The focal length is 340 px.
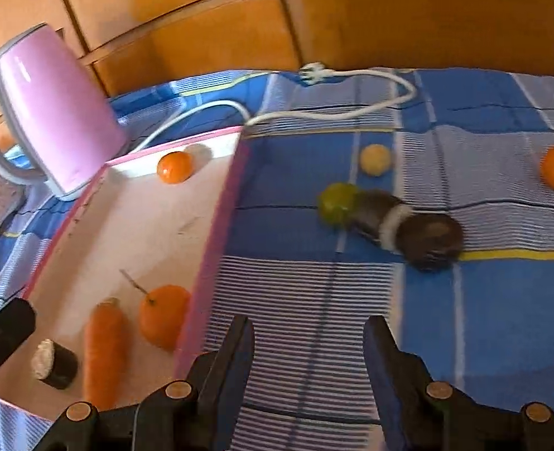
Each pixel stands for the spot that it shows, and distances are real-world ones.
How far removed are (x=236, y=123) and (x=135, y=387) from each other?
330 mm

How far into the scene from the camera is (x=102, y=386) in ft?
0.548

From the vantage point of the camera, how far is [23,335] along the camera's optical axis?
4.76 inches

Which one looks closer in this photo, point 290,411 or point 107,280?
point 290,411

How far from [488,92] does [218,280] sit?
0.353 m

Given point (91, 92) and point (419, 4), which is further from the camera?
point (91, 92)

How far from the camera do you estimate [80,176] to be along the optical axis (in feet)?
1.339

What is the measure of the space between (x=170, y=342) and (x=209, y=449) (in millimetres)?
137

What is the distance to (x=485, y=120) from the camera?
11.32 inches

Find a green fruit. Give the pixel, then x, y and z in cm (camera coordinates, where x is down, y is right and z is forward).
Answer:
[338,202], at (-1.6, 4.2, 23.2)

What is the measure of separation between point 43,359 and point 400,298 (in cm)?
24.9

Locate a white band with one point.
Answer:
[393, 227]

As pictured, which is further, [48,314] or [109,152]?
[109,152]

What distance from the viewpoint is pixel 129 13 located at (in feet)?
1.467

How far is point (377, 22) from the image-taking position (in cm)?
38.7

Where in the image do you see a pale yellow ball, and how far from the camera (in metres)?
(375, 160), 0.270 metres

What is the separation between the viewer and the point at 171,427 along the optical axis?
6.4 centimetres

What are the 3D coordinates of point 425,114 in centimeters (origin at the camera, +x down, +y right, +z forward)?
(-11.5, 15.1, 31.7)

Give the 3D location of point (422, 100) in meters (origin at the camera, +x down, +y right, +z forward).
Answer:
(-0.139, 0.158, 0.337)

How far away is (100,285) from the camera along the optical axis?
0.269m
